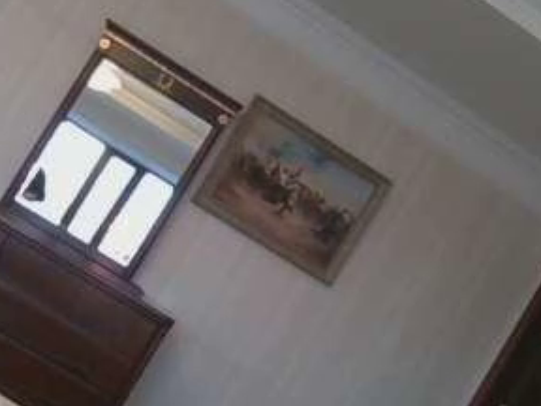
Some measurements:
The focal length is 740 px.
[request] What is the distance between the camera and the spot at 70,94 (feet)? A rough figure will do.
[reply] 11 ft
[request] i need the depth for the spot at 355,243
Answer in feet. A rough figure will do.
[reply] 12 ft
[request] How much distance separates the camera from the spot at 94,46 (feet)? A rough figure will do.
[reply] 11 ft
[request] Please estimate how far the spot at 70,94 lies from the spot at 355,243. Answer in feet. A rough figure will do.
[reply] 5 ft
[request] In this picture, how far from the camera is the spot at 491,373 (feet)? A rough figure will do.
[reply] 12 ft
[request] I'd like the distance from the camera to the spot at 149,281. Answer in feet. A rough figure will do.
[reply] 11 ft
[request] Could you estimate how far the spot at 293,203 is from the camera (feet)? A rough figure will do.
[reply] 12 ft
